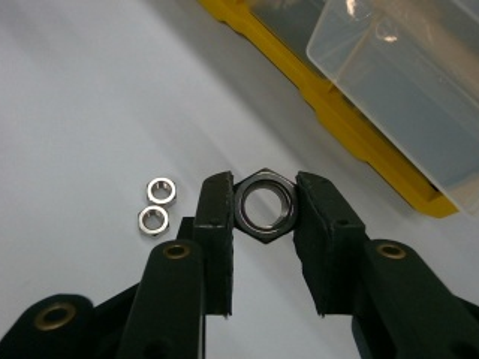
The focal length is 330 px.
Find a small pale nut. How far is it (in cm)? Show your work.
Location: (153, 211)
Opposite edges: (138, 220), (168, 220)
Span in pixels = 168 - 138 = 30 px
Physical span ≈ 2.1 cm
Depth = focal length × physical span / span in pixels = 330 × 2.1 / 30 = 23.1 cm
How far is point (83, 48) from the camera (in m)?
0.283
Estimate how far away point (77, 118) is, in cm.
25.6
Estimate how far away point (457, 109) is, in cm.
19.7
